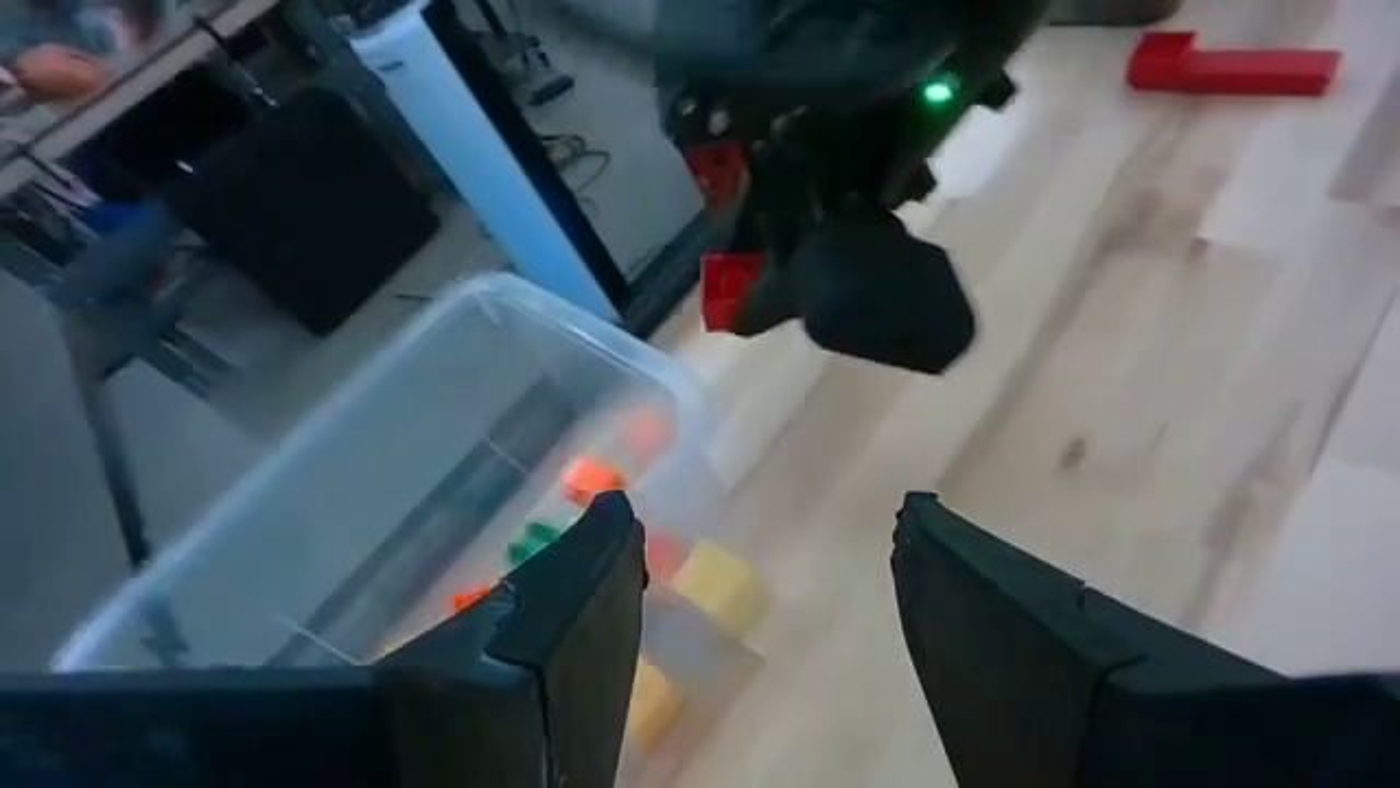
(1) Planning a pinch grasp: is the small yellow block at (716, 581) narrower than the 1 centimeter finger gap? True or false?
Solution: False.
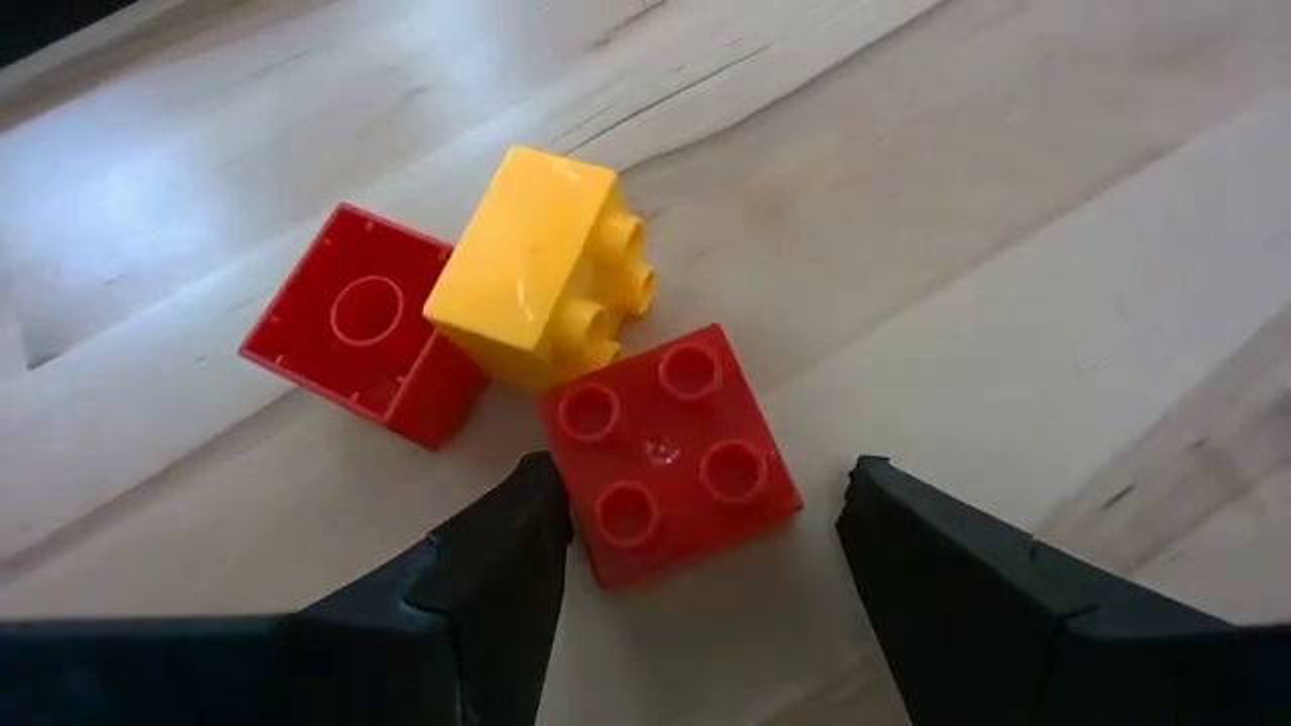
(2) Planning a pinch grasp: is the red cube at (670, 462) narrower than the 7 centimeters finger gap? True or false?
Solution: True.
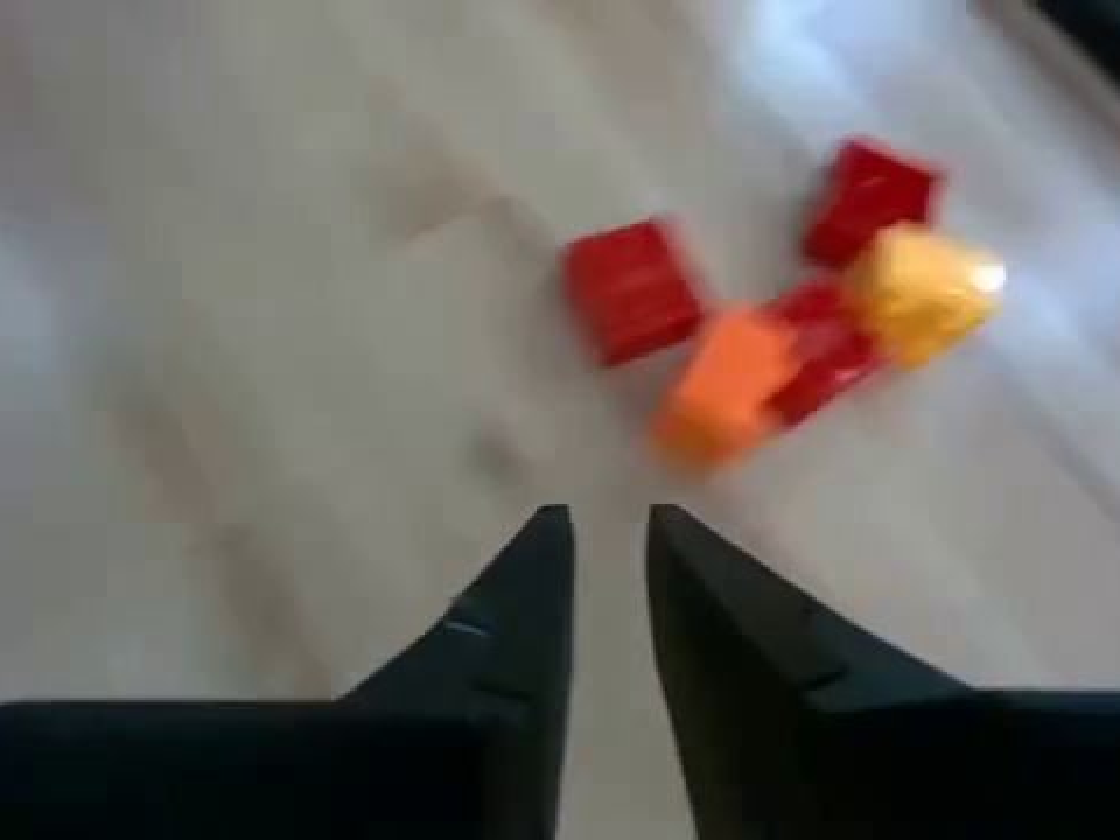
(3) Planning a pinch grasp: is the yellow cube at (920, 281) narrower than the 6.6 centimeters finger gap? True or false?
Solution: True.
